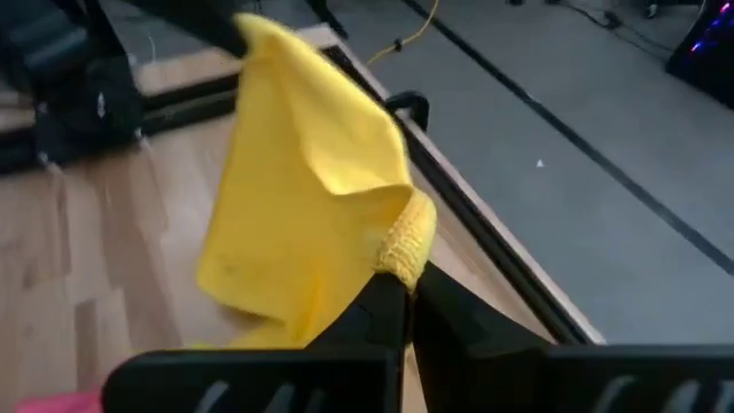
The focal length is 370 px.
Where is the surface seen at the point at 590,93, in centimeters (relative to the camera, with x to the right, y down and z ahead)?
(128.5, -67.2, 216.0)

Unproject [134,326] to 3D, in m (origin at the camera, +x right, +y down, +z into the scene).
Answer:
(-0.229, 0.115, 0.357)

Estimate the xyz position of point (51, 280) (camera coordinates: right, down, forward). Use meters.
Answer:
(-0.334, 0.076, 0.384)

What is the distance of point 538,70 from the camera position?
2290 millimetres

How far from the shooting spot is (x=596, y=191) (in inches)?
66.63

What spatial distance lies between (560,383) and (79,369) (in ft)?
1.408

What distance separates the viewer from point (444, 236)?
0.436m

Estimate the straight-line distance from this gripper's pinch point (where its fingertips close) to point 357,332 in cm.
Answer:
4.8

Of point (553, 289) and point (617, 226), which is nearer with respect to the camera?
point (553, 289)

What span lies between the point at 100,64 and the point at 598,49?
2.875m

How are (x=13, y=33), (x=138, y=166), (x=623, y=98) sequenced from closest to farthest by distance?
(x=13, y=33), (x=138, y=166), (x=623, y=98)

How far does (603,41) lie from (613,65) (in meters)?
0.315

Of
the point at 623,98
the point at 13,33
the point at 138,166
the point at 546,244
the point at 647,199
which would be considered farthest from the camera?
the point at 623,98

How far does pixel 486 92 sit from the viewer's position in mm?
2132

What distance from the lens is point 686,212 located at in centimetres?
163.2

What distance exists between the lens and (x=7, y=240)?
0.411 m

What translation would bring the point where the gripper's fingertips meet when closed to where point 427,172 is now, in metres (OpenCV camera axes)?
(0.064, -0.065, 0.384)

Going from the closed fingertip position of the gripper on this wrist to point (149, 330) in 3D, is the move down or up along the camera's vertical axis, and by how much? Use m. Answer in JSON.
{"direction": "down", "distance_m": 0.100}

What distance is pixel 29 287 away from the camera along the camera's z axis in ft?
1.241

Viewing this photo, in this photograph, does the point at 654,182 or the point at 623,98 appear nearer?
the point at 654,182

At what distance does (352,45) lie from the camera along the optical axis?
2.411 m

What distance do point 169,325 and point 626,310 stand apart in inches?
59.80

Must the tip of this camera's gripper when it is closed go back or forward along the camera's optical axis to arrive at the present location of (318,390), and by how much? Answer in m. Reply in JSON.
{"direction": "back", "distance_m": 0.074}

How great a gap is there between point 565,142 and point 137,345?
2019 millimetres

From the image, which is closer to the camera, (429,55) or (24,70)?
(24,70)

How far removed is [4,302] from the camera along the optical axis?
14.49 inches

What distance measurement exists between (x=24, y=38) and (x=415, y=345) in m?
0.501
